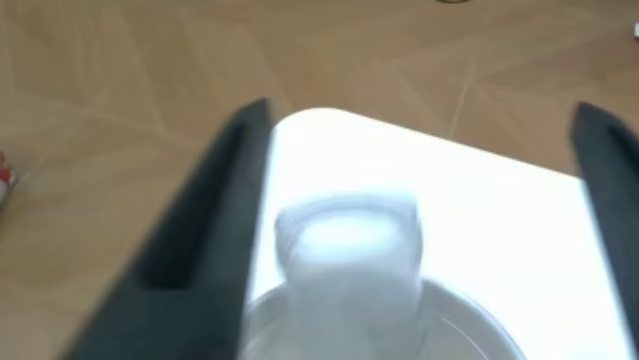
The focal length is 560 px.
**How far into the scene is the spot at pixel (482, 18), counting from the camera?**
around 145.1 cm

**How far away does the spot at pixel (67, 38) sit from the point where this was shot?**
around 145.3 cm

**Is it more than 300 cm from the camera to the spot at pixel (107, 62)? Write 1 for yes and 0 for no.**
0

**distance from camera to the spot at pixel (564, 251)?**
around 23.1 cm

